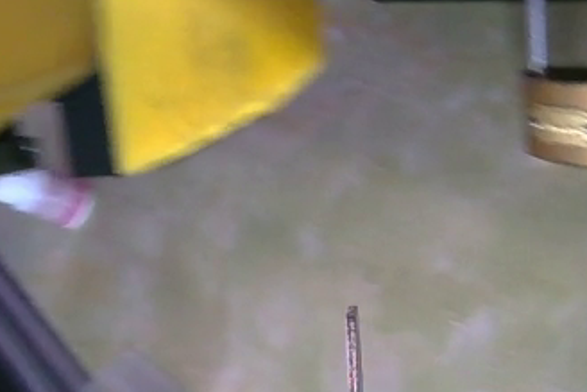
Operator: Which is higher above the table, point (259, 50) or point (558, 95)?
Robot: point (259, 50)
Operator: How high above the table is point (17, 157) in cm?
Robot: 12
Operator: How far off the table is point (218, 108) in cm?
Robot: 10
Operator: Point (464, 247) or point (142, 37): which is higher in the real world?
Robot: point (142, 37)
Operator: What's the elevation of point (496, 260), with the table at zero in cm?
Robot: 0
